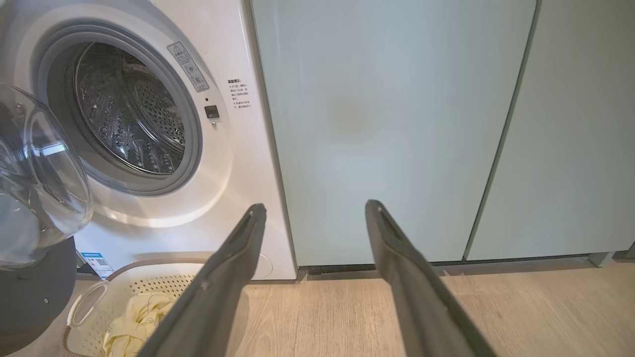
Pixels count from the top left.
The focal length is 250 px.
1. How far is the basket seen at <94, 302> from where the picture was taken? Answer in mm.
Depth: 501 mm.
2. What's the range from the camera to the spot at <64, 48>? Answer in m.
Somewhere near 0.40 m.
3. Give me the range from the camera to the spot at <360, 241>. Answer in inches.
That's 22 in.
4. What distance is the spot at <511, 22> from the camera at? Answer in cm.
I'd say 34 cm.
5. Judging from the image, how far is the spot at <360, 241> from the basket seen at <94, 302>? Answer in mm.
Somewhere around 597 mm.
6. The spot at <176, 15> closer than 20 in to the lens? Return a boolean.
true
